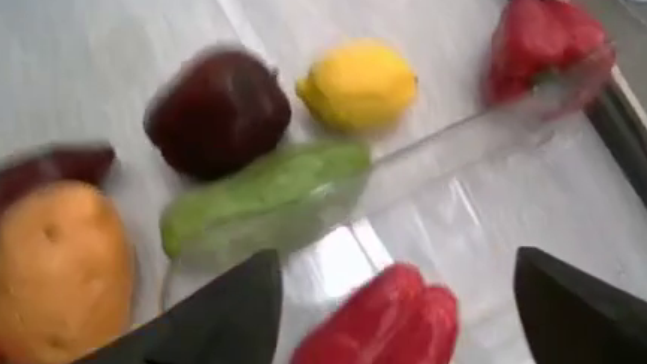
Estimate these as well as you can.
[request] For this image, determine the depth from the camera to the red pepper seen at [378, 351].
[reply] I'd say 22 centimetres.
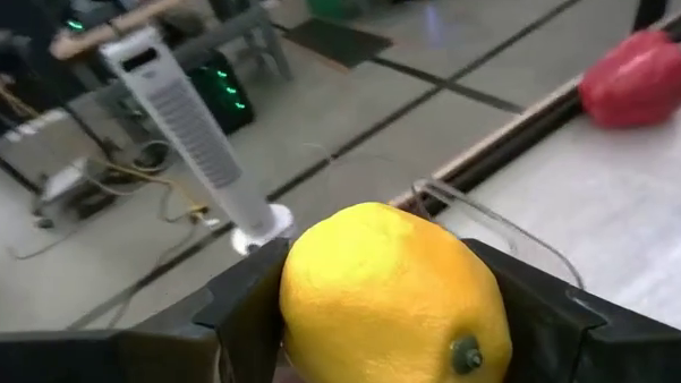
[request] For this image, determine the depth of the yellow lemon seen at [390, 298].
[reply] I'd say 7 centimetres.
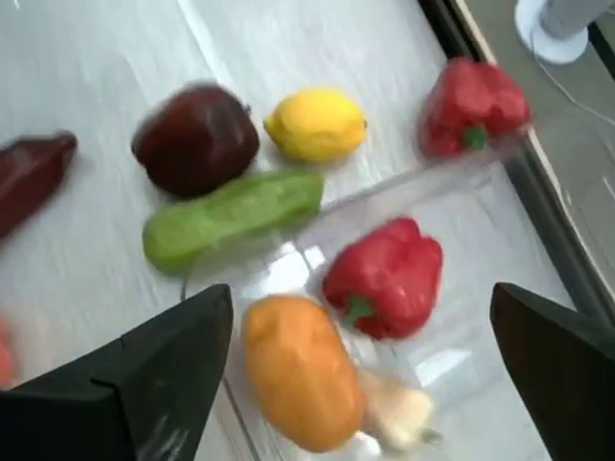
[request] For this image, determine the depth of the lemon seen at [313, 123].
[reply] I'd say 28 centimetres.
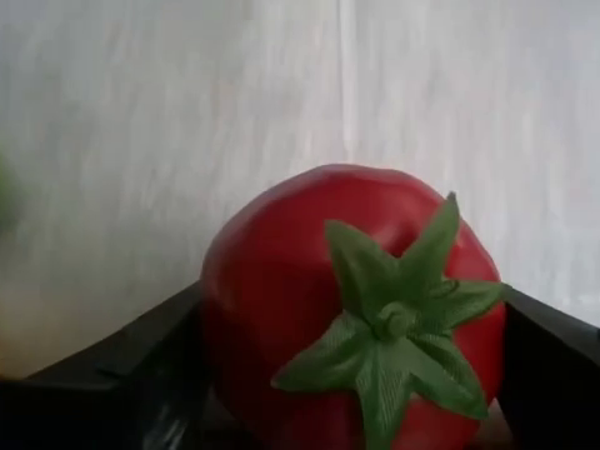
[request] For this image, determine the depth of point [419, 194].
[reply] I'd say 8 centimetres.
